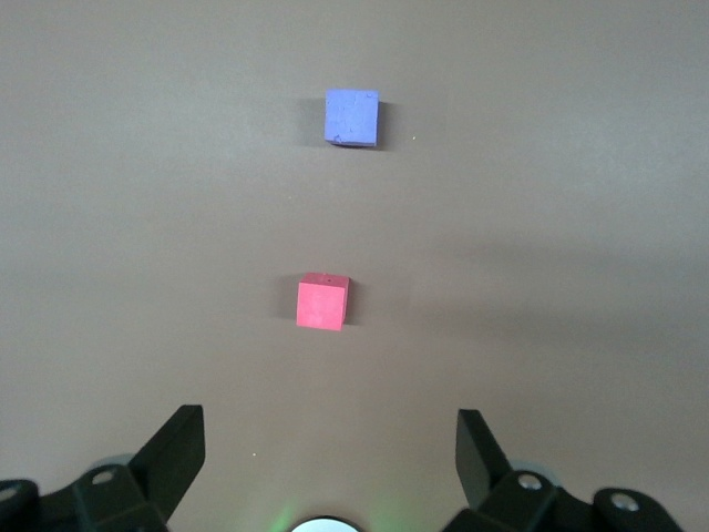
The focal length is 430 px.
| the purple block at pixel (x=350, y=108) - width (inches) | 2.4 |
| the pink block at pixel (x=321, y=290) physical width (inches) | 2.4 |
